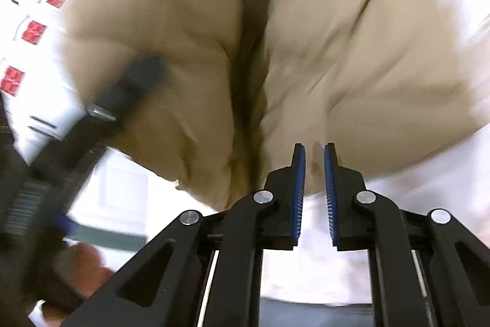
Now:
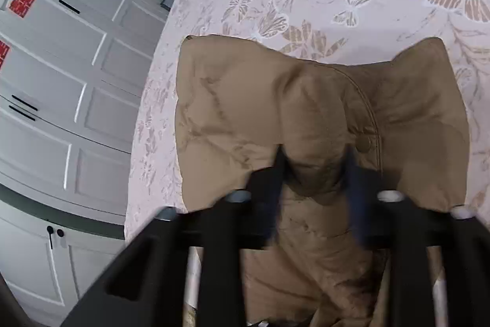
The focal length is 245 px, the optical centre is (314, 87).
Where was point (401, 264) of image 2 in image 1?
on the gripper
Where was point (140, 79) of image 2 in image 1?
hidden
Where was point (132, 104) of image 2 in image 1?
hidden
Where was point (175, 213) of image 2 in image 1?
on the gripper
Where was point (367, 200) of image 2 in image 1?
on the gripper
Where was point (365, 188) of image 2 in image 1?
on the gripper
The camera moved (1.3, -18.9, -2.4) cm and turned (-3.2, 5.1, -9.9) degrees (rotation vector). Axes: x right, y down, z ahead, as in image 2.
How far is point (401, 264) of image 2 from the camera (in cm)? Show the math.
Same point in image 1: it moves with the camera, so can't triangulate
Depth by eye ≈ 4.6 cm
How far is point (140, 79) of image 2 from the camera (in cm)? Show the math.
Same point in image 1: hidden, so can't triangulate
Depth by eye ≈ 140.1 cm
